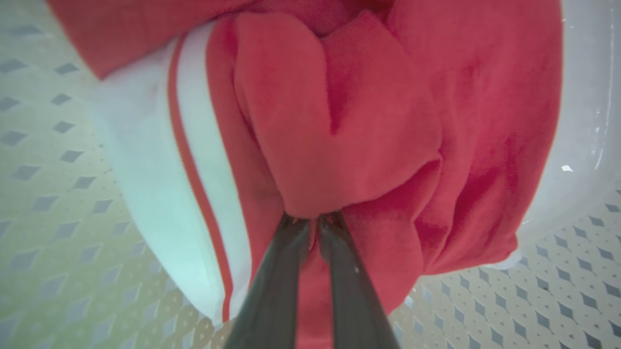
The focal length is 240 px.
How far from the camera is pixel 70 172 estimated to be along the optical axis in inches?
3.83

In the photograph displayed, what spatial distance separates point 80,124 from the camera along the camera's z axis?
0.329ft

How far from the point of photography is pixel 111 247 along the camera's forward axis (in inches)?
4.31

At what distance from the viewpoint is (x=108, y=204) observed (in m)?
0.11

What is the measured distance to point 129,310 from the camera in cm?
10.8

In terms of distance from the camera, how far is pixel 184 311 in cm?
13.1

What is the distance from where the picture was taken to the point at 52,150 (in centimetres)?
9.0

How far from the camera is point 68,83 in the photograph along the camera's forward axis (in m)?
0.09

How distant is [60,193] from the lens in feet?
0.30
